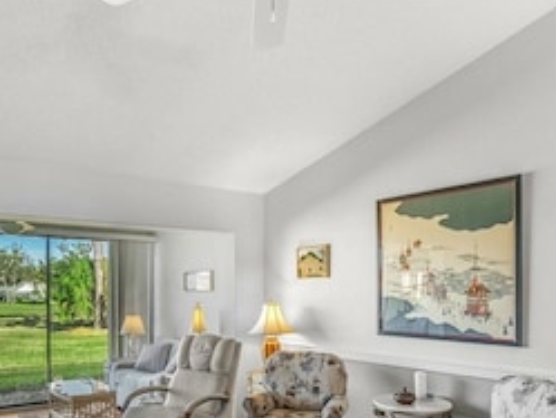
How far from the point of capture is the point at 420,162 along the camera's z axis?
13.6 ft

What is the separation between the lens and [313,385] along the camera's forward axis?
3780 mm

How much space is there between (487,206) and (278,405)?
1.98 metres

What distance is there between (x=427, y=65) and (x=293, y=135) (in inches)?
41.0

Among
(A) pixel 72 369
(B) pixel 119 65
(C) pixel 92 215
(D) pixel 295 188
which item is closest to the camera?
(B) pixel 119 65

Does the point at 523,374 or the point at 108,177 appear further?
the point at 108,177

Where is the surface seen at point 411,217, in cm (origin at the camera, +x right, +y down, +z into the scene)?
(92, 12, 409)

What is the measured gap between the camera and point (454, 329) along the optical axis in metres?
3.78

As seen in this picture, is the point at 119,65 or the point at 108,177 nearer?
the point at 119,65

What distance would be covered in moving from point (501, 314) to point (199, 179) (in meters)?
2.58

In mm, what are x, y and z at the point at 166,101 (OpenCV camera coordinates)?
(-767, -667, 3570)

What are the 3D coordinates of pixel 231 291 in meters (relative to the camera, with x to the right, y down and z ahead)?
(-0.51, 0.87, 5.31)

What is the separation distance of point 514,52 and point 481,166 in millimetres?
698

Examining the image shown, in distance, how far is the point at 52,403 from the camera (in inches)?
196

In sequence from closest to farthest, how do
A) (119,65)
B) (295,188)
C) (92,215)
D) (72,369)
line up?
(119,65) < (92,215) < (295,188) < (72,369)

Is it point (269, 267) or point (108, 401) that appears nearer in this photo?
point (108, 401)

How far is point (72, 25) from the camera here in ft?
9.03

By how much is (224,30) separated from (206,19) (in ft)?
0.48

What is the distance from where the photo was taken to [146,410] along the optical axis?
365 cm

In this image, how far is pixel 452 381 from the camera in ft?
12.4

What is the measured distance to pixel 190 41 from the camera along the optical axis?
122 inches

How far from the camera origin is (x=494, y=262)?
3.66 m

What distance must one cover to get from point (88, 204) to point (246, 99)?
56.6 inches
